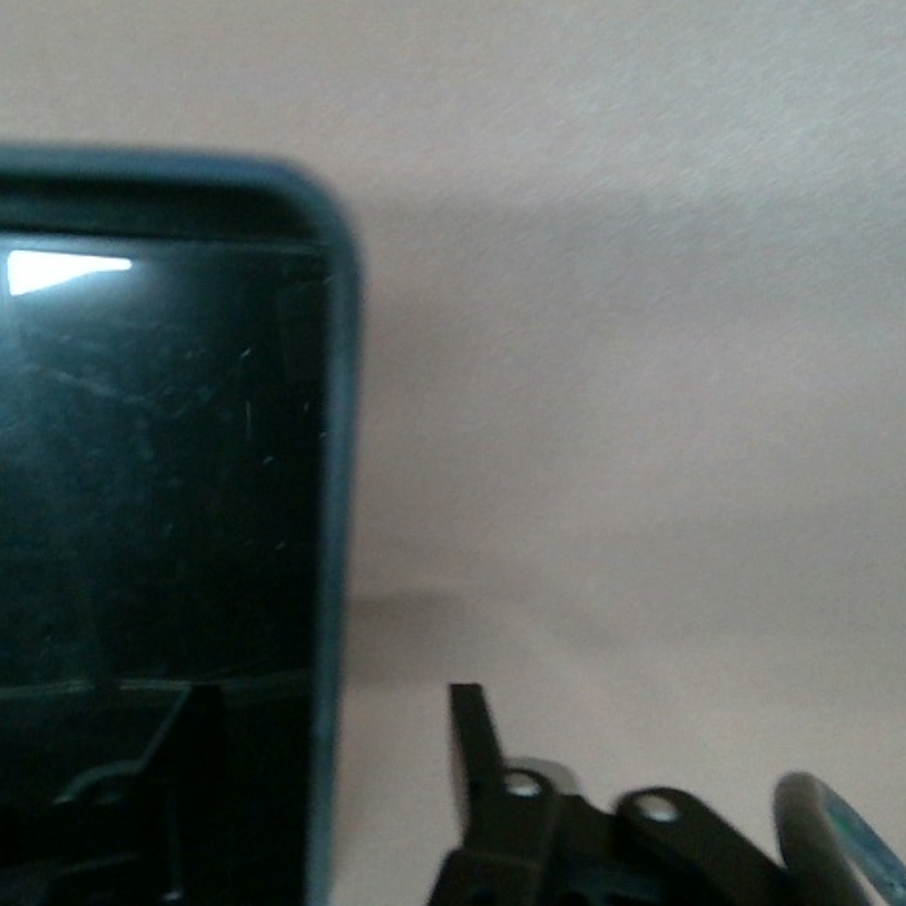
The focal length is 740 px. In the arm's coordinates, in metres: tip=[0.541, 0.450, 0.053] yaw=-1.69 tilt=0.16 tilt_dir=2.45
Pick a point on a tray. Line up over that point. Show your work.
Tray: pixel (54, 469)
Where the gripper would land: (357, 620)
Error right in the image ≈ -0.073 m
Error up in the image ≈ 0.050 m
Image right, in the arm's axes = (cos(yaw), sin(yaw)) = (cos(-1.69), sin(-1.69)) = (-0.119, -0.993)
Image up, in the arm's axes = (-sin(yaw), cos(yaw)) = (0.993, -0.119)
Move = error right · image right + error up · image up = -0.073 · (-0.119, -0.993) + 0.050 · (0.993, -0.119) = (0.058, 0.067) m
New position = tip + move = (0.541, 0.450) + (0.058, 0.067) = (0.599, 0.517) m
Length of the move = √(0.058² + 0.067²) = 0.089 m
Lined up to begin with (within 0.02 m)? 0.089 ≥ 0.02, so no
